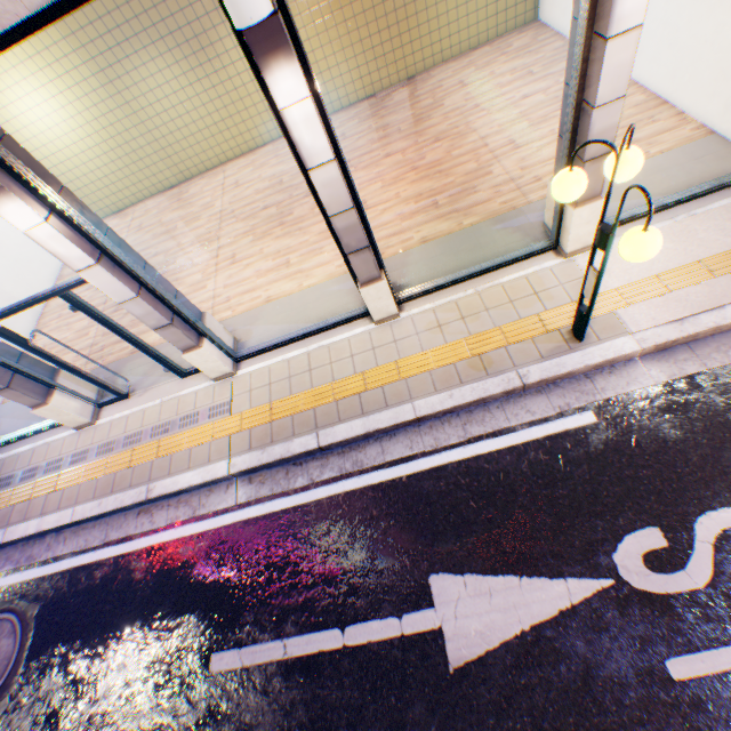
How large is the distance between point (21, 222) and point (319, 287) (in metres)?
3.93

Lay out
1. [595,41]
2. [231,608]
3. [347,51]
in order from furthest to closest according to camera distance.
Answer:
[347,51]
[231,608]
[595,41]

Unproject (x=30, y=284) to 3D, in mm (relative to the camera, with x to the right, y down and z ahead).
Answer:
(-8484, -2038, 9250)

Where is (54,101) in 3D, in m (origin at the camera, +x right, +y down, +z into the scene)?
(-7.34, -6.24, 8.62)

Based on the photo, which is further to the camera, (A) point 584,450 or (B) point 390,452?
(B) point 390,452

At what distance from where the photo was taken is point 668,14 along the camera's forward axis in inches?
222

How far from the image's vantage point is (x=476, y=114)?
781cm

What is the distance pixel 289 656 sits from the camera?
13.1 feet

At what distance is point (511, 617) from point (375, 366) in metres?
3.28

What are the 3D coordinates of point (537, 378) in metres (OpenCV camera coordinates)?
(2.11, 0.16, 4.49)

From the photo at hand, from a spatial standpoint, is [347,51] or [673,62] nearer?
[673,62]

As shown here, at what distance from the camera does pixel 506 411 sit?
15.1 ft

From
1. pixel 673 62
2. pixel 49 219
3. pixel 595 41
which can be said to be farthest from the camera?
pixel 673 62

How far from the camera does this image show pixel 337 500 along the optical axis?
15.5 ft

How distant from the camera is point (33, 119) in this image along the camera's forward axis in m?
8.84

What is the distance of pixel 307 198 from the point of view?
8219mm

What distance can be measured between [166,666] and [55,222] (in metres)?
5.14

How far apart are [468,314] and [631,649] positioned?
3929 mm

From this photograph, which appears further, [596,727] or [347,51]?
[347,51]

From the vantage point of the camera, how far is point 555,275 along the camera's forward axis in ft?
16.9

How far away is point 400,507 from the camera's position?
4430 millimetres

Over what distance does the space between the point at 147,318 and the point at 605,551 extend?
5.95 m

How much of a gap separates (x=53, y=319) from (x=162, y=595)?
7.80 meters
